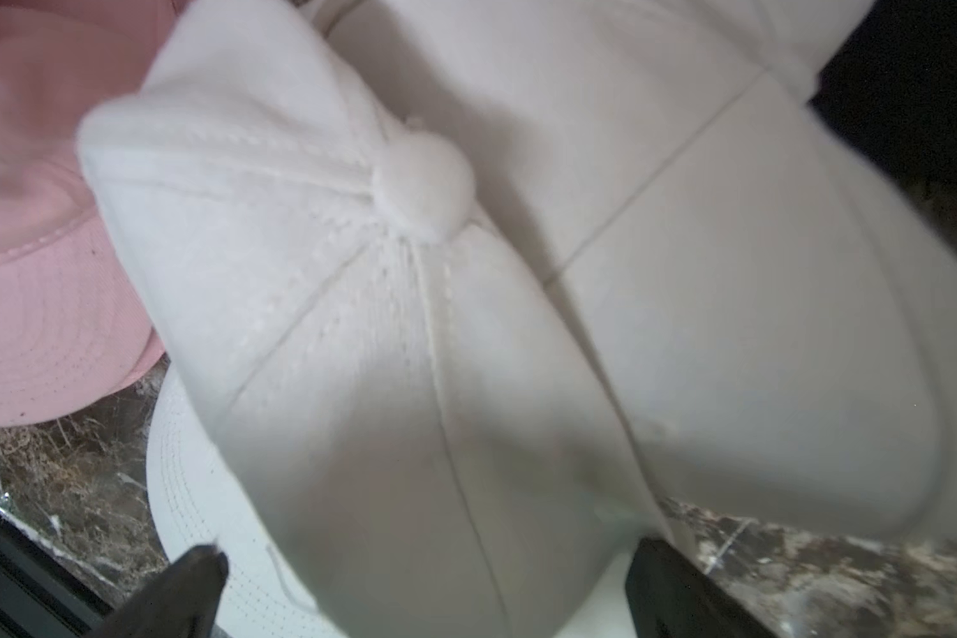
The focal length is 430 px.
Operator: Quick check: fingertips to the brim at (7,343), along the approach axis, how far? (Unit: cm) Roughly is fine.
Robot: about 8 centimetres
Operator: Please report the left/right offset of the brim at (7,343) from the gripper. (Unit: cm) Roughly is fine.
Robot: 16 centimetres left
